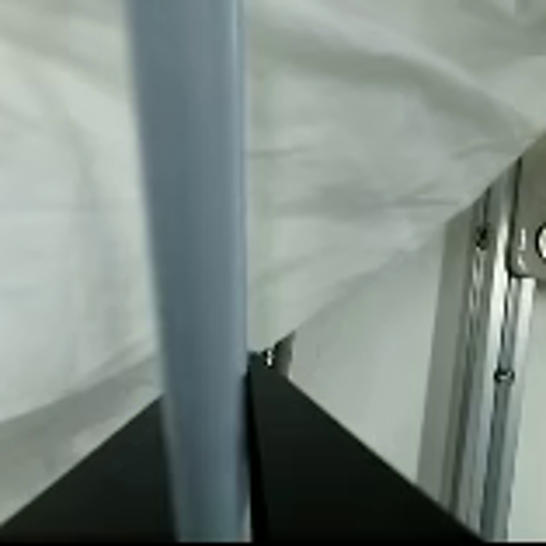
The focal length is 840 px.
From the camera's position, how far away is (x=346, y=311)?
0.325 metres

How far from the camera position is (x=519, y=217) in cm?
34.5

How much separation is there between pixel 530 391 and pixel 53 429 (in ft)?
0.644

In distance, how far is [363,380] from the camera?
328mm

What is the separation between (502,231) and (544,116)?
0.048 m

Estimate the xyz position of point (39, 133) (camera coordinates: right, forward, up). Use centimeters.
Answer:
(-7.5, 26.4, 4.5)

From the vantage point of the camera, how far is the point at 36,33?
10.43 inches

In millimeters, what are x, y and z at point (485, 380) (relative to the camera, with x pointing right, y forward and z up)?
(85, 344, -43)

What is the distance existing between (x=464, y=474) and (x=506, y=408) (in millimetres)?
32

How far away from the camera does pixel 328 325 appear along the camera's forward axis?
32.3 cm

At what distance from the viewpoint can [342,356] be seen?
0.325 metres

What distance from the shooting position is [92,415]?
0.922 feet

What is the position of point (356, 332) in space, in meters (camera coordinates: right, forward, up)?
(0.032, 0.327, -0.023)

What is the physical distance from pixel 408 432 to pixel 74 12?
20.1 centimetres

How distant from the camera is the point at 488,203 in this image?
34.9 cm

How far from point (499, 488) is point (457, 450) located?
0.080ft

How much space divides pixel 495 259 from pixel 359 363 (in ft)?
0.236

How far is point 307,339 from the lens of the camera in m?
0.319
